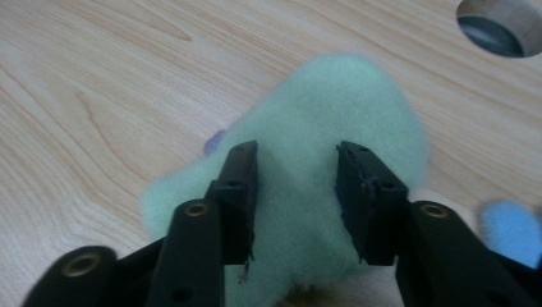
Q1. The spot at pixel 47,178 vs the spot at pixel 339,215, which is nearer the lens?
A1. The spot at pixel 339,215

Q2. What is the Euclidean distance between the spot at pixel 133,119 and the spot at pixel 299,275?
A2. About 10.2 cm

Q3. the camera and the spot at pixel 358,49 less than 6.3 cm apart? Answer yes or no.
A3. No

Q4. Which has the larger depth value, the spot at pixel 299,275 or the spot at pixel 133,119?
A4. The spot at pixel 133,119

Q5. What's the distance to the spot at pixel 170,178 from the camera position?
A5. About 10.1 cm

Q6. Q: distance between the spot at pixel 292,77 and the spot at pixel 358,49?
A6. About 4.5 cm

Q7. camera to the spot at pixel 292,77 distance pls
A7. About 13.0 cm

